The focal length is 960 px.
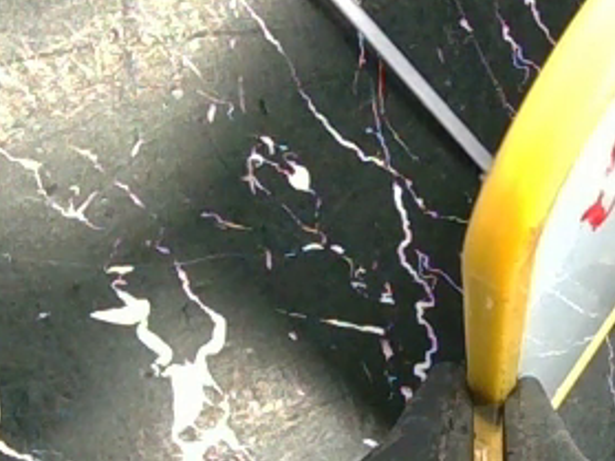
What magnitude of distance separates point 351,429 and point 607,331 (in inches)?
3.15

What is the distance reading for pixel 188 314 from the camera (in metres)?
0.258

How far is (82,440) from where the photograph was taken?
9.85 inches

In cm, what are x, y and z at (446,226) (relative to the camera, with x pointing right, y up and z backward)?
(4.2, 0.1, -28.1)

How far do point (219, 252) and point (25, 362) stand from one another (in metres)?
0.054

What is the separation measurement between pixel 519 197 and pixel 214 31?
0.191 meters

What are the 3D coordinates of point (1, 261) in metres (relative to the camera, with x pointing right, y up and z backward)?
(-0.071, -0.008, -0.245)

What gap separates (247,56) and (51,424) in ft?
0.347

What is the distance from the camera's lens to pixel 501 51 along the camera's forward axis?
11.26 inches

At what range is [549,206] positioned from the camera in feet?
0.264

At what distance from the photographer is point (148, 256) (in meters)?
0.255

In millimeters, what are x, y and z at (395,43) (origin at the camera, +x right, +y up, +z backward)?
(26, 53, -275)

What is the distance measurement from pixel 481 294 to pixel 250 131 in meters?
0.175

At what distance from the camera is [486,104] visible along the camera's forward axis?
28.4cm

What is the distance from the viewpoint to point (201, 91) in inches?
10.20

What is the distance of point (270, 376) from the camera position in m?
0.264

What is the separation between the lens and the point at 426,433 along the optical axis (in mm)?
109
